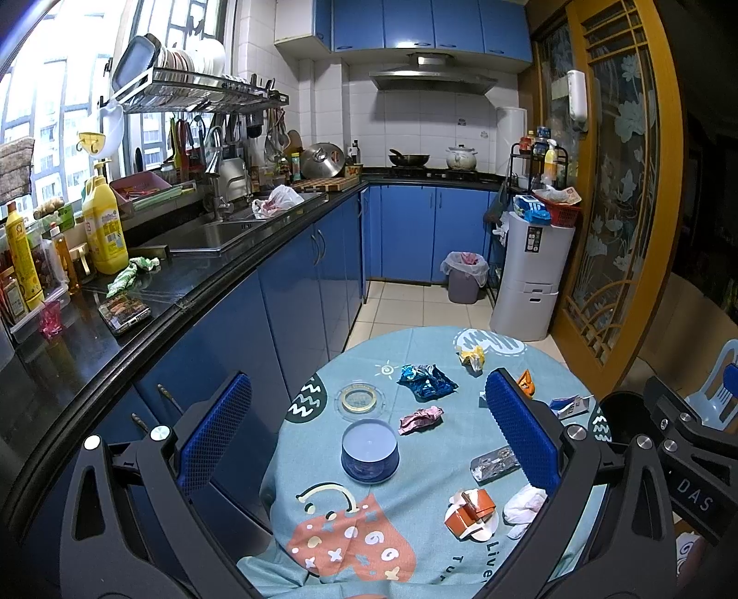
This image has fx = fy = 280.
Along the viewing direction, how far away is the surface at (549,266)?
The camera is 1260 millimeters from the surface at (549,266).
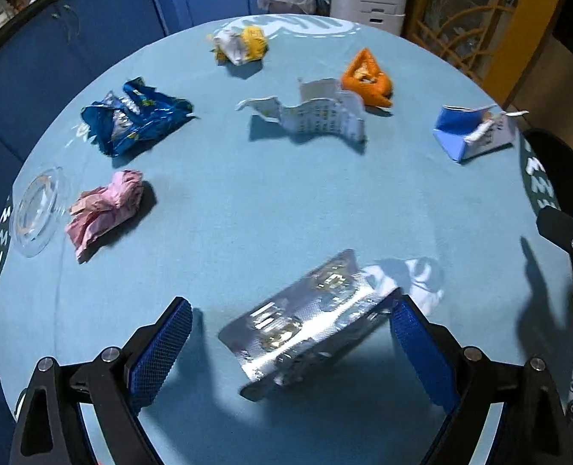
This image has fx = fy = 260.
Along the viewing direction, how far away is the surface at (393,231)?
The camera is 134 millimeters from the surface at (393,231).
